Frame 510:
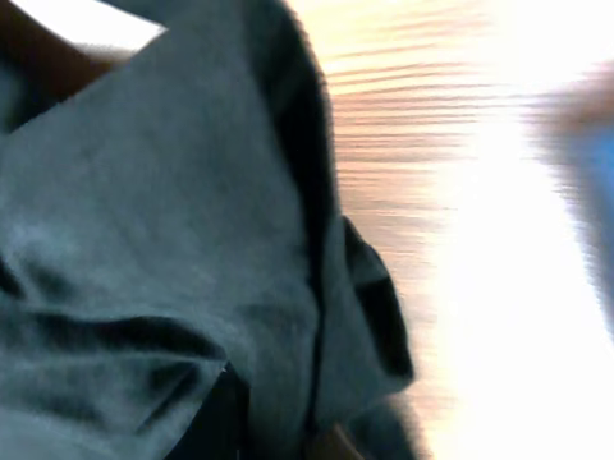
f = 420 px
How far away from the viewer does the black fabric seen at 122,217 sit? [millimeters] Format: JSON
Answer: {"estimate_mm": 123}
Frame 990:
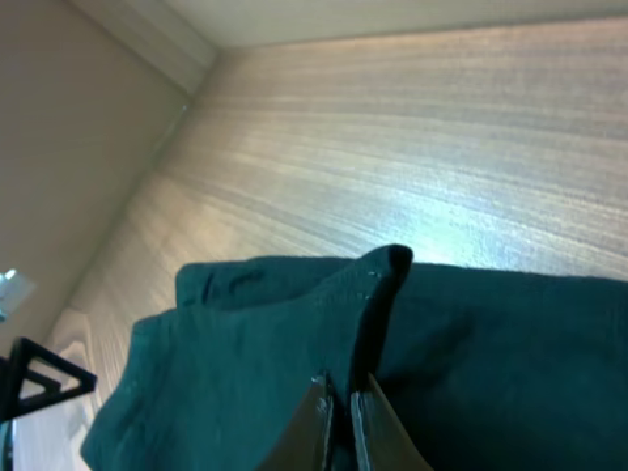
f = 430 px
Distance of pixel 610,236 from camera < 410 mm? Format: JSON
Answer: {"estimate": true}
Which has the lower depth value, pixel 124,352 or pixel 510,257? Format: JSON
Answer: {"estimate": "pixel 510,257"}
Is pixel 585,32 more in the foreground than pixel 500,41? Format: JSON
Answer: {"estimate": true}
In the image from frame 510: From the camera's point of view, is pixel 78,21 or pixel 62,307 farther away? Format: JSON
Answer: {"estimate": "pixel 62,307"}
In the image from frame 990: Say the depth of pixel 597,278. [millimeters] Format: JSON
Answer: {"estimate_mm": 212}
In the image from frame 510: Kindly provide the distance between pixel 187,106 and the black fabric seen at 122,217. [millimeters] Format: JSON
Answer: {"estimate_mm": 42}
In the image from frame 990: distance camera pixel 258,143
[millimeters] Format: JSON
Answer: {"estimate_mm": 569}
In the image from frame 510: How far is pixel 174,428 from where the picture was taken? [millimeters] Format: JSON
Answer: {"estimate_mm": 159}
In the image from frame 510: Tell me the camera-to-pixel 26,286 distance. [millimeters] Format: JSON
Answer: {"estimate_mm": 138}
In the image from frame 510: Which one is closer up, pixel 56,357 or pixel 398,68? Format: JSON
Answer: {"estimate": "pixel 398,68"}
